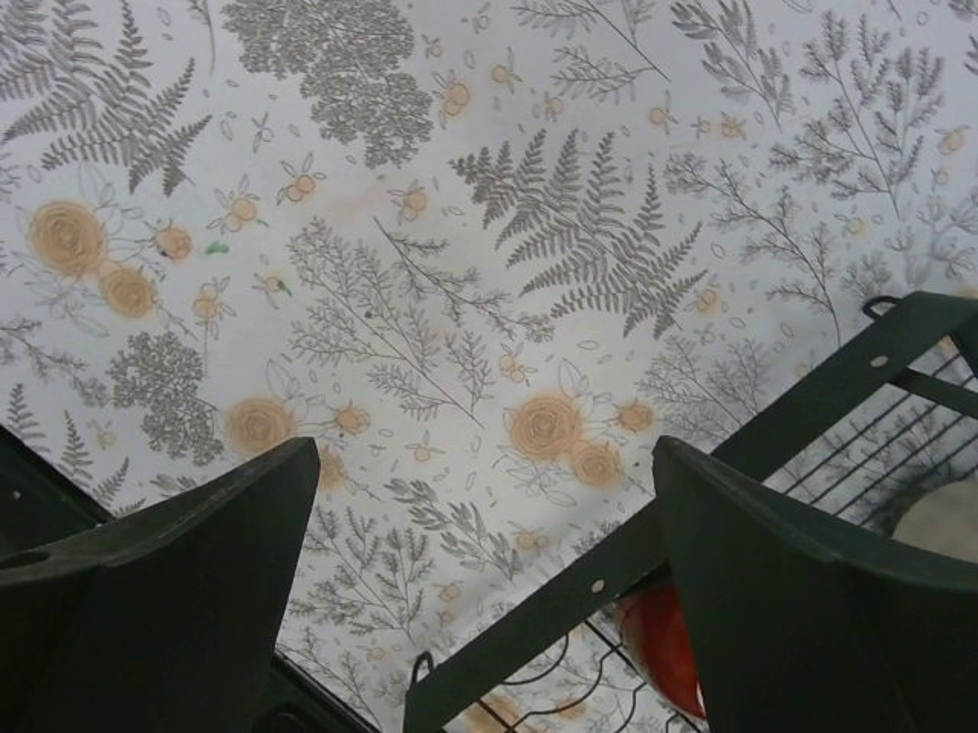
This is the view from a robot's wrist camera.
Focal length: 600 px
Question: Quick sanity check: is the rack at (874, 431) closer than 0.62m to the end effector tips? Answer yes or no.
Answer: Yes.

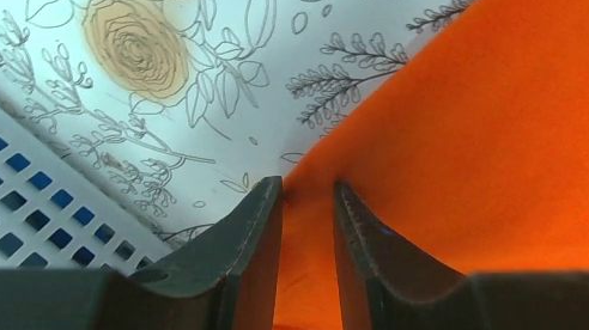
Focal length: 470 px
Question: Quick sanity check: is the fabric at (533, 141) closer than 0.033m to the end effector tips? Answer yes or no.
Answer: No.

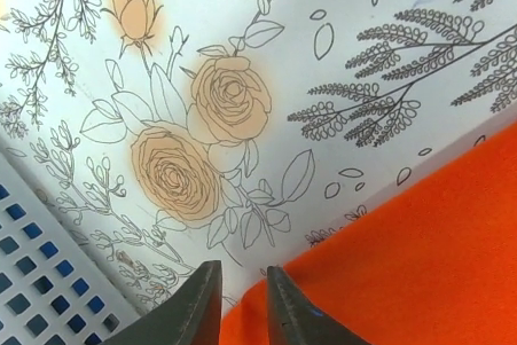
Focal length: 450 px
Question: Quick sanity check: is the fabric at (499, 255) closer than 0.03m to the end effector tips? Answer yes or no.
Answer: No.

